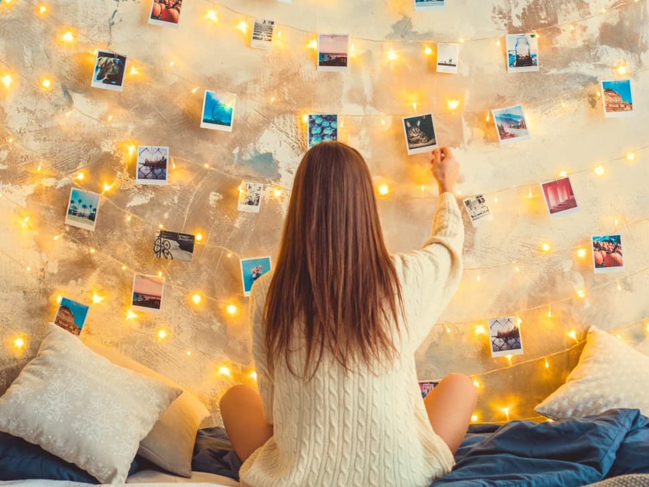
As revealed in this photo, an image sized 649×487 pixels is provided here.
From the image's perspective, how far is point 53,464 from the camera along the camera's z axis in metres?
2.00

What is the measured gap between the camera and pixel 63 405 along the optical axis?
6.73 ft

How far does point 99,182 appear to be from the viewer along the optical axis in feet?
8.38

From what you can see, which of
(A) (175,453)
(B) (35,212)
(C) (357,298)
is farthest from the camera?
(B) (35,212)

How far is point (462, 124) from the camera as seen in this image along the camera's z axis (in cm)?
259

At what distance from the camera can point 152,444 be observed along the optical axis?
215 centimetres

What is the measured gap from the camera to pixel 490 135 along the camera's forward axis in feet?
8.51

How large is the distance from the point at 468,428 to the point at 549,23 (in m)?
1.39

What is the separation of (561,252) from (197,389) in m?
1.33

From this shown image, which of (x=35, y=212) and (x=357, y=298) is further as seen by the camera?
(x=35, y=212)

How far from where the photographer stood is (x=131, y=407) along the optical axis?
6.98 ft

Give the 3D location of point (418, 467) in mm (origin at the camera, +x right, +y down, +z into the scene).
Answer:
(223, 527, 1780)

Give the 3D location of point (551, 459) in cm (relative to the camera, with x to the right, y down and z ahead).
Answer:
(53, 51, 177)

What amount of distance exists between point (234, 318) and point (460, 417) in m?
0.89

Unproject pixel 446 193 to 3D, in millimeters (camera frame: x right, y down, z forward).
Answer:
(356, -147, 2207)

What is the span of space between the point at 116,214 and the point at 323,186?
104cm

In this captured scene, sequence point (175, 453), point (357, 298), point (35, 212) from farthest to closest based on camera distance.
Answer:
point (35, 212) → point (175, 453) → point (357, 298)

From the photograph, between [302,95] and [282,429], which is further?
[302,95]

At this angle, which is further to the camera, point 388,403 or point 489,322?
point 489,322

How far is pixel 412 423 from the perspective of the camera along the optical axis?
5.95 feet

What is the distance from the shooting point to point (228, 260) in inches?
102

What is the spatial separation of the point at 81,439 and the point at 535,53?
1885 millimetres

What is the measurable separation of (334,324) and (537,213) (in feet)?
3.77
